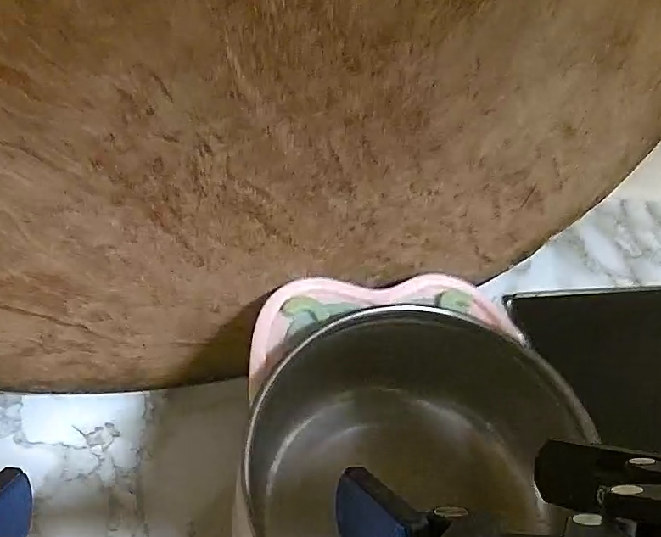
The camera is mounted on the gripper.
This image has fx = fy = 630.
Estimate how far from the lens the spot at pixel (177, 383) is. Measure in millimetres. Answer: 253 mm
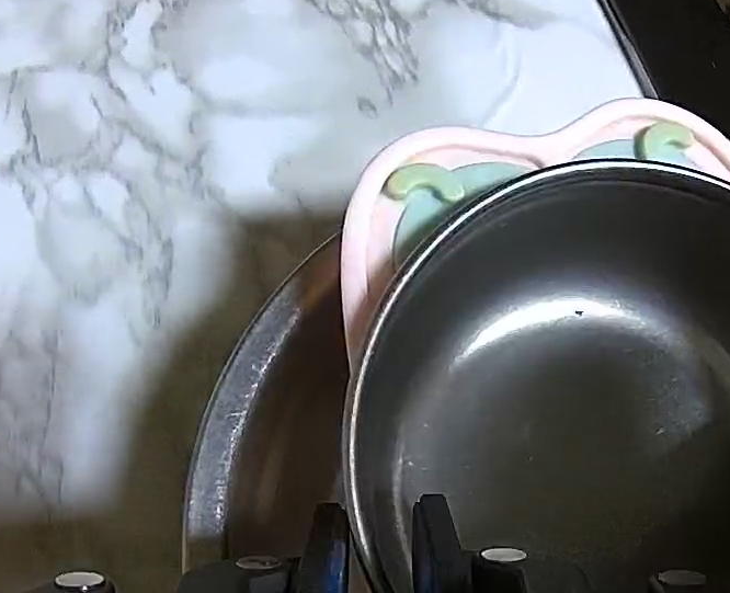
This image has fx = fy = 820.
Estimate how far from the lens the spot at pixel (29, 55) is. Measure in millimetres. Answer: 271 mm
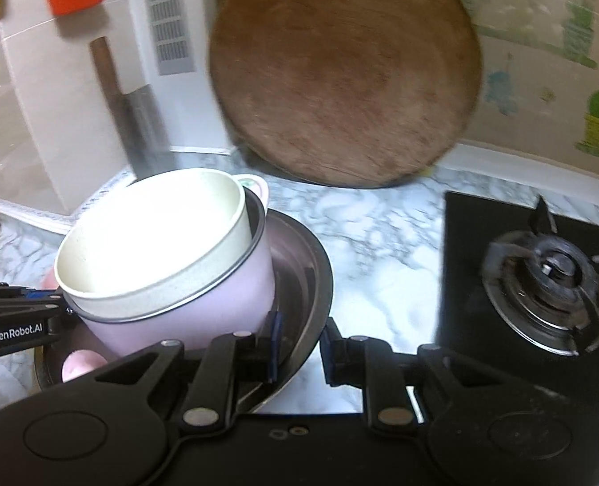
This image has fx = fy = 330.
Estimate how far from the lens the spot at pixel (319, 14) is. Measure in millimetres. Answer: 343 mm
